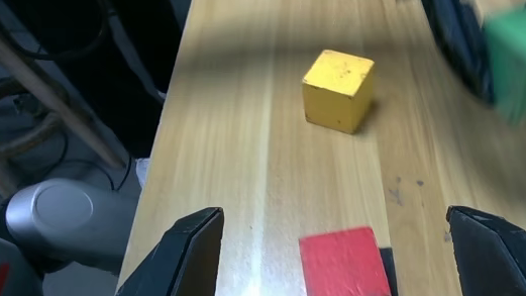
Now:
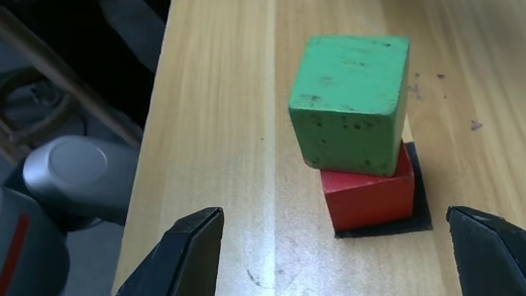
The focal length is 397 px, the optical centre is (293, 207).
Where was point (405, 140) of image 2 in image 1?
[382, 245]
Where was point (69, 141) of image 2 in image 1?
[56, 185]
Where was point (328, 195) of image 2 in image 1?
out of view
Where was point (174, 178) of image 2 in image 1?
hidden
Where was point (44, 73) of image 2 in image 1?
[31, 90]
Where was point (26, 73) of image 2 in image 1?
[11, 86]
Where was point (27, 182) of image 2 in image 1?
[9, 225]
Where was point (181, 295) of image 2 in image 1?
on the gripper
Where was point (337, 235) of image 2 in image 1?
out of view
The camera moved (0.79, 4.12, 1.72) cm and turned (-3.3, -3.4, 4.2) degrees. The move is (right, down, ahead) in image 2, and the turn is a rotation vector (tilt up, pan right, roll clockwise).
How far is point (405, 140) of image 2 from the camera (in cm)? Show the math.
Match in image 1: (382, 245)
Lens distortion: small
Without the rotation = (382, 245) rotated by (3.3, 3.4, -4.2) degrees = (408, 215)
Disparity in y = 215 - 140 = 75 px
Pixels from centre = 215 - 207 = 8 px
Depth = (focal length · move down - pixels from centre · move ahead) / disparity = (397 · 4.12 - 8 · 1.72) / 75 = (1635.64 - 13.76) / 75 = 1621.88 / 75 = 21.6 cm
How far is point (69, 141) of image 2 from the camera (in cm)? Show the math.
Match in image 1: (56, 185)
Lens distortion: small
Without the rotation = (56, 185) rotated by (3.3, 3.4, -4.2) degrees = (84, 179)
Disparity in y = 179 - 141 = 38 px
Pixels from centre = 179 - 207 = -28 px
Depth = (focal length · move down - pixels from centre · move ahead) / disparity = (397 · 4.12 - (-28) · 1.72) / 38 = (1635.64 - (-48.16)) / 38 = 1683.8 / 38 = 44.3 cm
